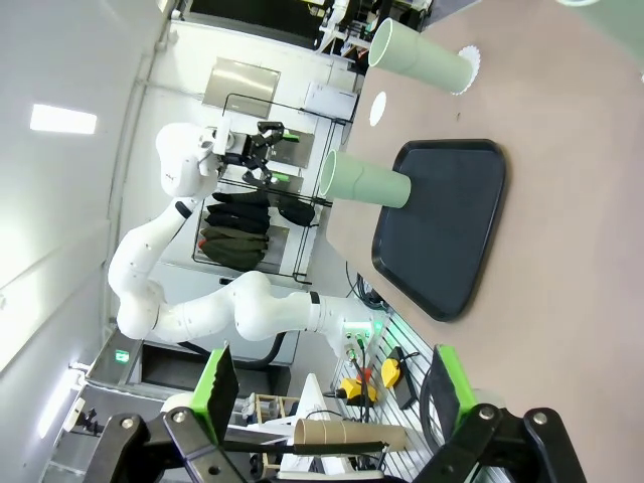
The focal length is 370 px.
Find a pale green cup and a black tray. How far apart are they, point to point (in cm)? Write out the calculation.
Pale green cup: at (347, 178), depth ≈ 62.2 cm
Black tray: at (430, 247), depth ≈ 57.6 cm
Gap in the image plane ≈ 17.7 cm
Depth gap = 62.2 − 57.6 = 4.6 cm
Straight-line distance = √(gap in the image plane² + depth gap²) = √(17.7² + 4.6²) = 18.3 cm
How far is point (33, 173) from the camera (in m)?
2.04
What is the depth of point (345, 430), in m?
0.71
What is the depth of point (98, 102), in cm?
278.7
